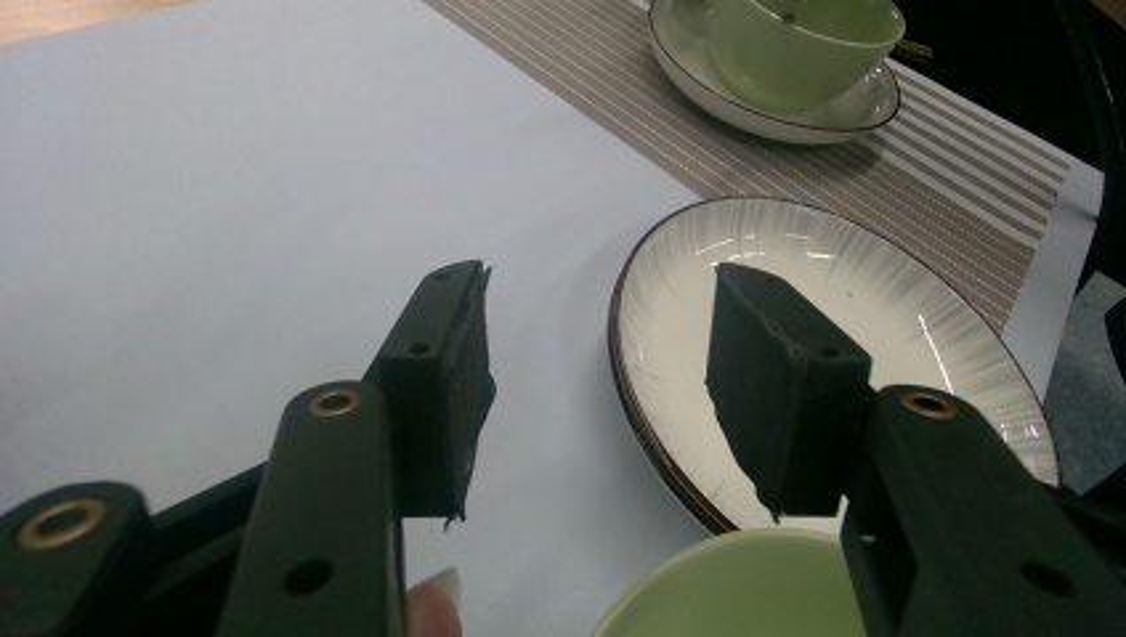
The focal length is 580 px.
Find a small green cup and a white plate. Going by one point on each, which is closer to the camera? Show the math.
Small green cup: at (795, 46), depth ≈ 32.8 cm
White plate: at (928, 338), depth ≈ 26.5 cm
Compare the depths: 26.5 < 32.8
Answer: white plate
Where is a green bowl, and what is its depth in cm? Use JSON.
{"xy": [771, 579], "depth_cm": 13.4}
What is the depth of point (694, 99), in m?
0.36
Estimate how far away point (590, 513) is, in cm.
20.9
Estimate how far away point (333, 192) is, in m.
0.28
